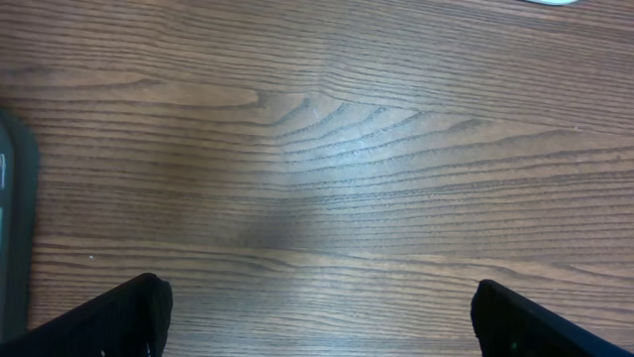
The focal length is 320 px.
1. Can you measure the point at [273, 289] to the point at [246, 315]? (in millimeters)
Best guess: 31 millimeters.
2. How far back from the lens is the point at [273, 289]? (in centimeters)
Depth: 25.9 centimeters.
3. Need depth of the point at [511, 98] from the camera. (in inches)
10.8 inches or so.
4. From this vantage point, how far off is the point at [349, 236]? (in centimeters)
26.4 centimeters or so.
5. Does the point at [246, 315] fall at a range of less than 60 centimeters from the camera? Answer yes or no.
yes
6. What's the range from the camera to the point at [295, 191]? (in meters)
0.257 meters.
